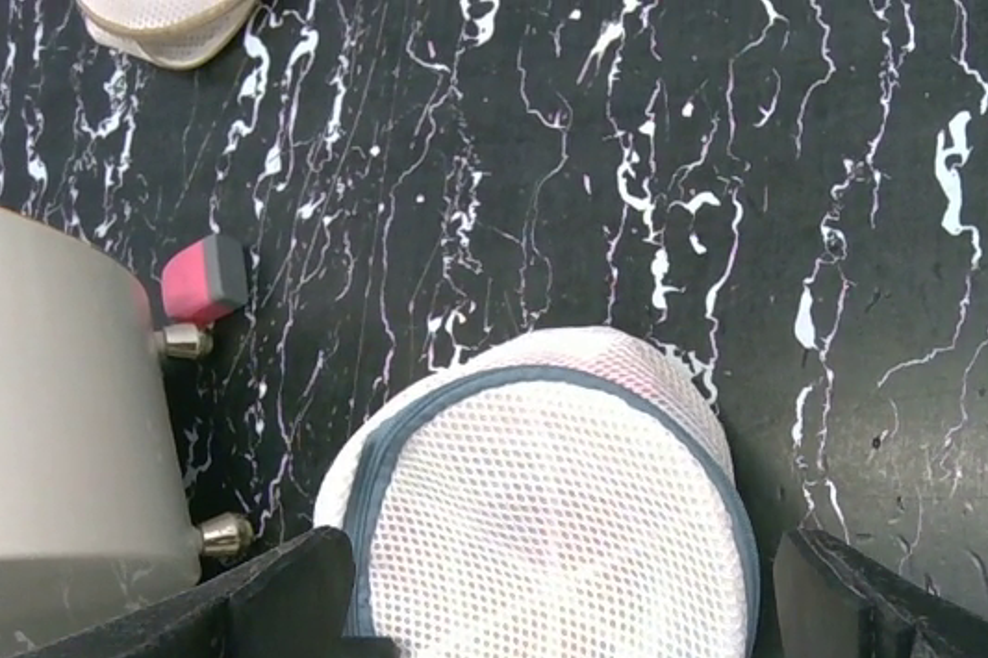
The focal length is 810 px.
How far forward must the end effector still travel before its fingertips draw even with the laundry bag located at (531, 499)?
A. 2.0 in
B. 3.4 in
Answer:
B.
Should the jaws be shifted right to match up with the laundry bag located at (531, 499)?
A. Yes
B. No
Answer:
B.
